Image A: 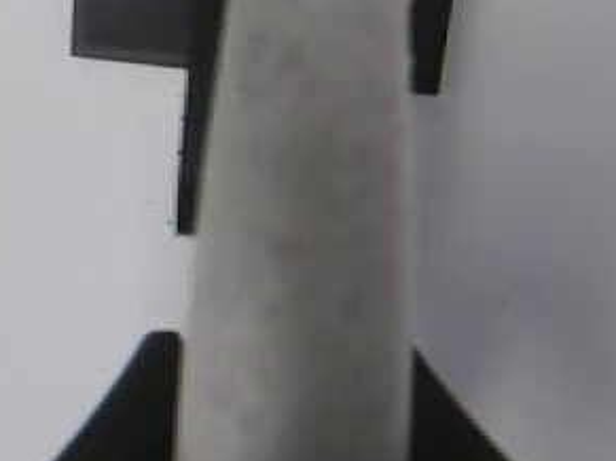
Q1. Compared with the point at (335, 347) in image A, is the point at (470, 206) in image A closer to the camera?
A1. No

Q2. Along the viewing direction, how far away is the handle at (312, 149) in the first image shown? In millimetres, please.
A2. About 68 mm

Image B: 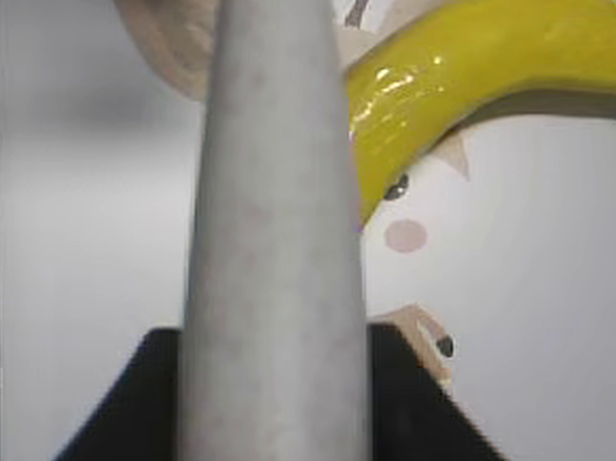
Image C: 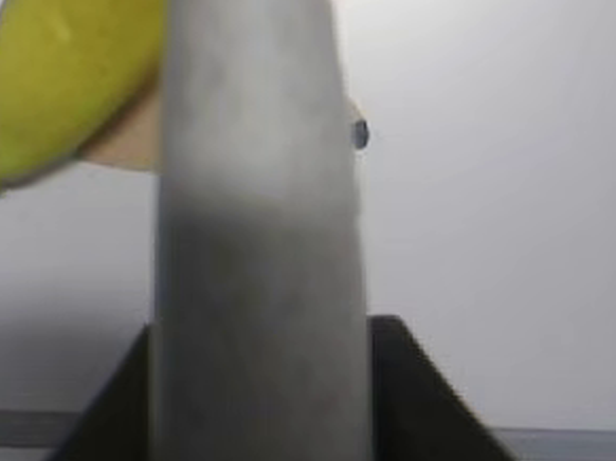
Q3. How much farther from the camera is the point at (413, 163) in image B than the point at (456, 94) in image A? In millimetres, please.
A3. 112 mm

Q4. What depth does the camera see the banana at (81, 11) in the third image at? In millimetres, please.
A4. About 193 mm

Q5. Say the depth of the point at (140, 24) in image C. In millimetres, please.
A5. About 195 mm

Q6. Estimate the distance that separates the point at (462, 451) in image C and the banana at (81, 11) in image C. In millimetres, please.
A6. About 131 mm

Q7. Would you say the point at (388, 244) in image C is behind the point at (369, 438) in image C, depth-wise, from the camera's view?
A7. Yes

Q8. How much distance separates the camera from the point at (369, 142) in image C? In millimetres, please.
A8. About 230 mm

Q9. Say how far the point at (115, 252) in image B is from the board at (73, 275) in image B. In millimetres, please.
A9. About 15 mm

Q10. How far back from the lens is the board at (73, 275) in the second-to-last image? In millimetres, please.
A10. About 320 mm

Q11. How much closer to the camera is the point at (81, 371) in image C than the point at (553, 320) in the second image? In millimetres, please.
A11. 103 mm

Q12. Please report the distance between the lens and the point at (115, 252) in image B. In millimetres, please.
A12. About 322 mm

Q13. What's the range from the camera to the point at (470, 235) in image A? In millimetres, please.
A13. About 236 mm

